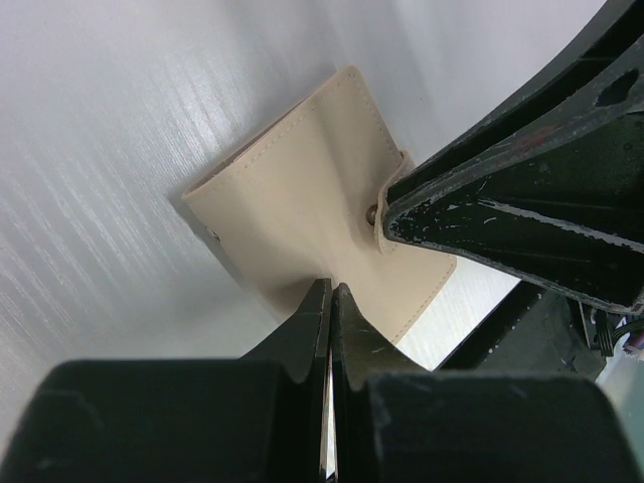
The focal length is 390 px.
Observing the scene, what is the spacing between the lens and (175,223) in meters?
0.129

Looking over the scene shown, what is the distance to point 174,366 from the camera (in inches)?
1.33

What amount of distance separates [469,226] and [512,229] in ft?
0.043

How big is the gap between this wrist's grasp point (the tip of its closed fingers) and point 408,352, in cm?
7.3

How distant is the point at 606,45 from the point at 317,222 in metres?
0.099

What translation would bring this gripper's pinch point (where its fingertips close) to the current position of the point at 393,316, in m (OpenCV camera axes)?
(0.028, 0.013, 0.020)

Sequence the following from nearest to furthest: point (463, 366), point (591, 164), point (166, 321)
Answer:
point (591, 164) → point (166, 321) → point (463, 366)

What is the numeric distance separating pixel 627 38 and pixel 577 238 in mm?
55

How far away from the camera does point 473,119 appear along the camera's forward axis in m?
0.200

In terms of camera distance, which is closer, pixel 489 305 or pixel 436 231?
pixel 436 231

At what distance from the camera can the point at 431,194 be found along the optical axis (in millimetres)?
127

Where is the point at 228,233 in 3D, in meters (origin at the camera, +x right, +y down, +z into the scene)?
(-0.032, -0.003, 0.129)

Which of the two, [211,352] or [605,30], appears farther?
[211,352]

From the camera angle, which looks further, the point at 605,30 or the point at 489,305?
the point at 489,305

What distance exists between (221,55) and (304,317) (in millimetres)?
90

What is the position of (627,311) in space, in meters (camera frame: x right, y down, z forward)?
(0.088, 0.020, 0.114)

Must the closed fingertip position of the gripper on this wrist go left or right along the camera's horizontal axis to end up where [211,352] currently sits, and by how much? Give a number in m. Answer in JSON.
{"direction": "left", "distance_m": 0.043}

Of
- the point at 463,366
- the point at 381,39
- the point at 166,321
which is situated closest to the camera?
the point at 166,321

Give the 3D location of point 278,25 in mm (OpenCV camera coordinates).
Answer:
(-17, -77, 138)

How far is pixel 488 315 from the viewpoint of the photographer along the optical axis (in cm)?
23.2

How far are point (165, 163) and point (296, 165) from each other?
4.2 centimetres

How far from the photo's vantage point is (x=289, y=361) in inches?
3.01

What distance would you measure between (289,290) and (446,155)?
2.89 inches

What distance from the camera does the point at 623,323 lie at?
1.059 ft

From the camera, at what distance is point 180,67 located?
12.3 cm

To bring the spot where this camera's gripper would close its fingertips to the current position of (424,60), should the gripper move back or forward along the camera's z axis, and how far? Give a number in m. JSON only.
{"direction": "forward", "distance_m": 0.028}

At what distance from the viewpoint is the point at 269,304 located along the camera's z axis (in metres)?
0.152
